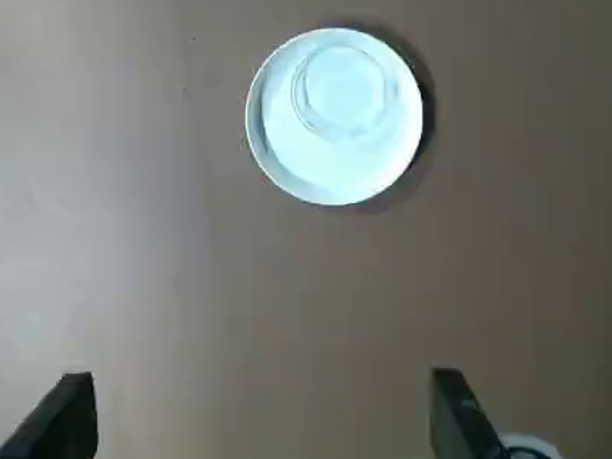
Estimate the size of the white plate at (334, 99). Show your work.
Actual size: about 18.5 cm
Edge pixels: (333, 28), (333, 205)
Size in the image = 205 - 28 = 177 px
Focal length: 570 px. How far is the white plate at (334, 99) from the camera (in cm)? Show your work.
Distance = focal length * actual size / size in the image = 570 * 18.5 / 177 = 59.6 cm
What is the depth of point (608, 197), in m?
0.61
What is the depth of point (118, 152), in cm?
63.1
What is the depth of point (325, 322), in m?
0.66
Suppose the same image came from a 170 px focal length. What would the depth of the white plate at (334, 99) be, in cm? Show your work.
Distance = focal length * actual size / size in the image = 170 * 18.5 / 177 = 17.8 cm
